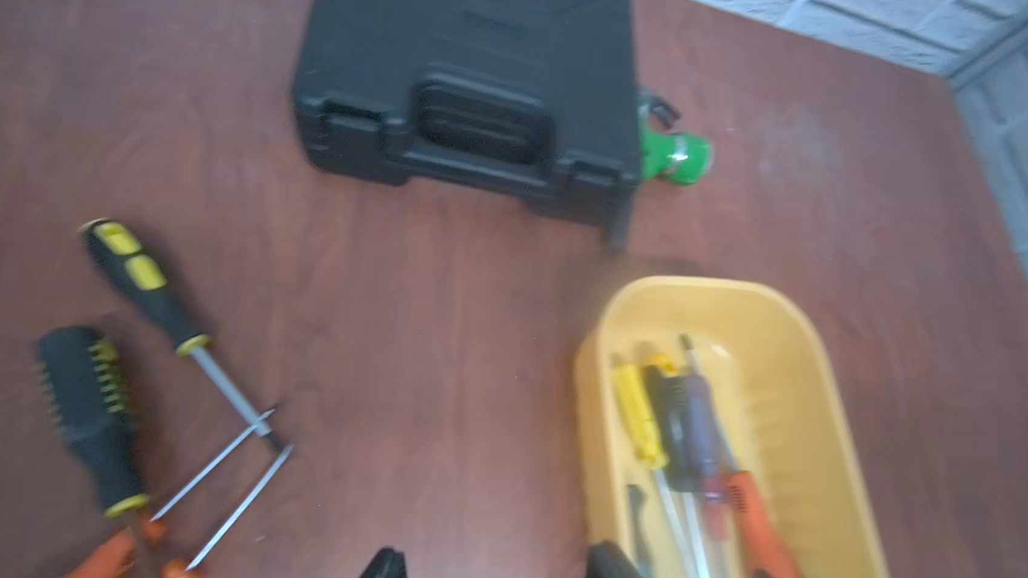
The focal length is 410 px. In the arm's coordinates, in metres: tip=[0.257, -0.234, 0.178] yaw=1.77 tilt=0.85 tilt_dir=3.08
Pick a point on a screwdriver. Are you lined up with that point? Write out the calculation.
Screwdriver: at (78, 356)
Spot straight below the gripper: (426, 509)
Error right in the image ≈ -0.181 m
Error up in the image ≈ 0.072 m
Image right, in the arm's axes = (cos(yaw), sin(yaw)) = (cos(1.77), sin(1.77)) = (-0.198, 0.980)
Image up, in the arm's axes = (-sin(yaw), cos(yaw)) = (-0.980, -0.198)
Move = error right × image right + error up × image up = -0.181 × (-0.198, 0.980) + 0.072 × (-0.980, -0.198) = (-0.035, -0.192) m
New position = tip + move = (0.257, -0.234) + (-0.035, -0.192) = (0.222, -0.426) m
Length of the move = √((-0.035)² + (-0.192)²) = 0.195 m
Lined up (within 0.02 m)? 0.195 ≥ 0.02, so no
